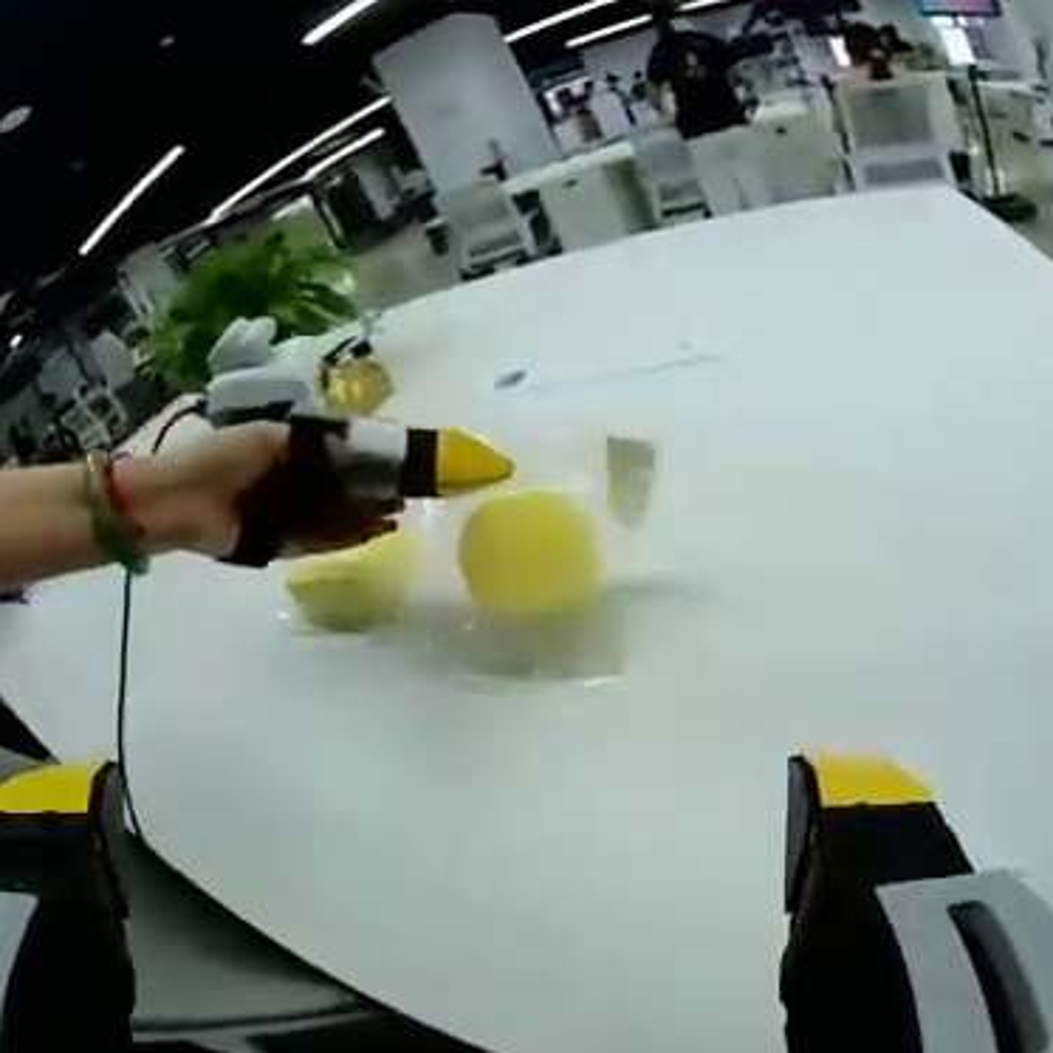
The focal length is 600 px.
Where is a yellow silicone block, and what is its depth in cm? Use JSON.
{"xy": [526, 537], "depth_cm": 34.2}
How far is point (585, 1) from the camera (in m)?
4.098
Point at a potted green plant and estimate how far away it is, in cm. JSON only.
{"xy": [275, 278], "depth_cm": 85.7}
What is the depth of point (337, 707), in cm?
37.6
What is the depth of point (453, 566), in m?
0.449
